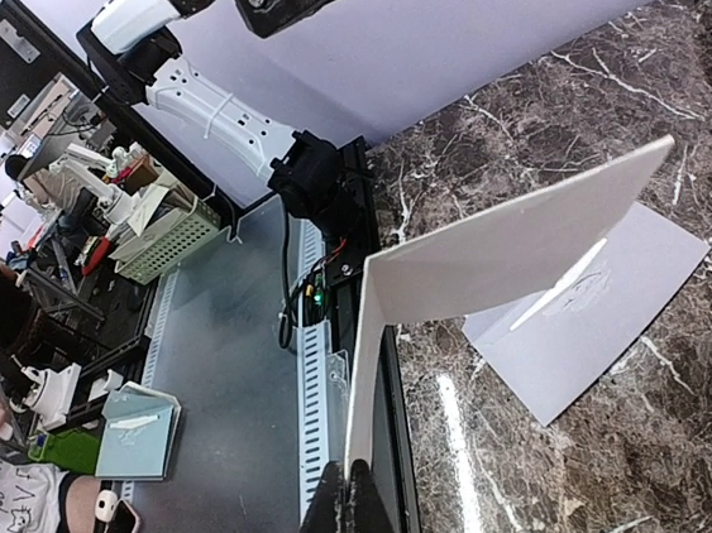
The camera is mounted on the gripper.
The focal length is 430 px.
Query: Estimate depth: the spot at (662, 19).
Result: 0.471 m
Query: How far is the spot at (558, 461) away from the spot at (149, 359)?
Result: 0.691 m
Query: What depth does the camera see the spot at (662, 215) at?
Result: 0.343 m
